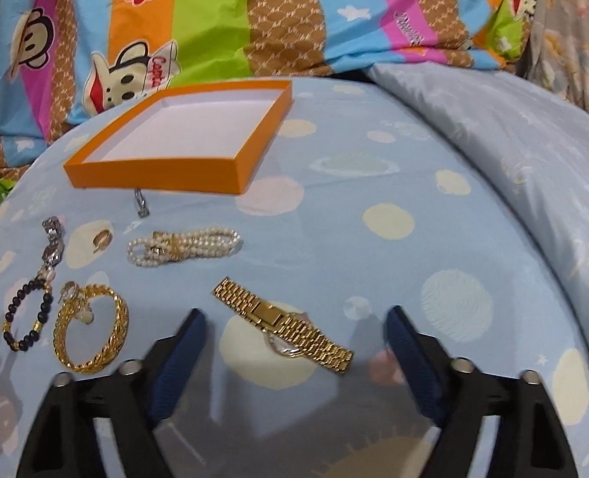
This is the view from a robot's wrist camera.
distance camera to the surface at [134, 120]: 0.290 meters
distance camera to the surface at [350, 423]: 0.093 meters
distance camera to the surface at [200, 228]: 0.169 meters
